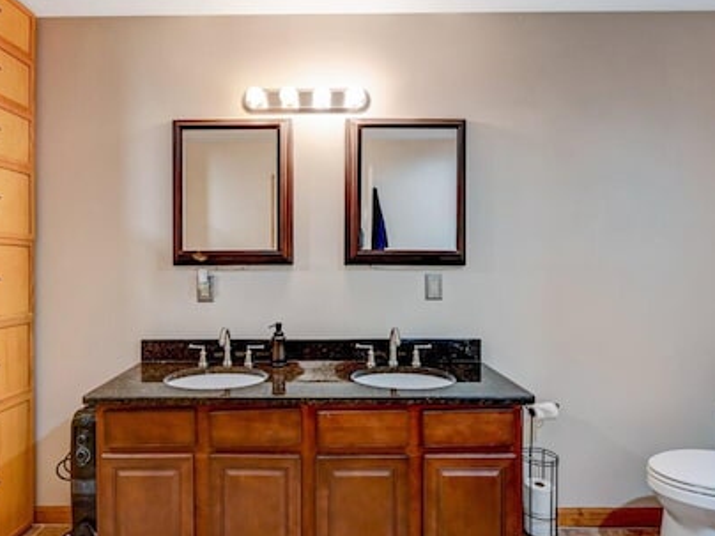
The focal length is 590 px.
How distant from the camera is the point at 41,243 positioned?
2.71 metres

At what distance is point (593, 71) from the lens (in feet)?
9.42

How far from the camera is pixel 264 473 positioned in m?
2.14

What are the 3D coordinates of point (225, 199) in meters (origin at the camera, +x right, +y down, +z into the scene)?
(-0.62, -0.32, 2.73)

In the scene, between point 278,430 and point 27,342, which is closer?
point 278,430

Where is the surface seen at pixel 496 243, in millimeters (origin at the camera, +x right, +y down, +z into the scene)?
(646, -117, 2851)

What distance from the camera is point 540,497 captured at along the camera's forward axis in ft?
8.94

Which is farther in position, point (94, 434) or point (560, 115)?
point (560, 115)

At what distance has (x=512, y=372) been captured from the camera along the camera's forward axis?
9.40 ft

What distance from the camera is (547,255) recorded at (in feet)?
9.41

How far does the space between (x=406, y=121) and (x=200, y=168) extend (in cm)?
98

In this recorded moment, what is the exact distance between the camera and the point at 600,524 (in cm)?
289

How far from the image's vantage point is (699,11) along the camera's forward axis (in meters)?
2.88

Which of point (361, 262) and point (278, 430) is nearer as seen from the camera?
point (278, 430)

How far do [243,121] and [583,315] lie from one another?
72.4 inches

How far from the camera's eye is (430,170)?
2.79 meters

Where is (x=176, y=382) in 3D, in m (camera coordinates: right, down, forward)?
(-0.75, 0.47, 2.40)

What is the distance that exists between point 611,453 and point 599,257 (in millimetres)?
928

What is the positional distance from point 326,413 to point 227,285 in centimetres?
91

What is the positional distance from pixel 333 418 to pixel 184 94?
5.43ft

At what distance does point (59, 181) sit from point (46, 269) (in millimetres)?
423
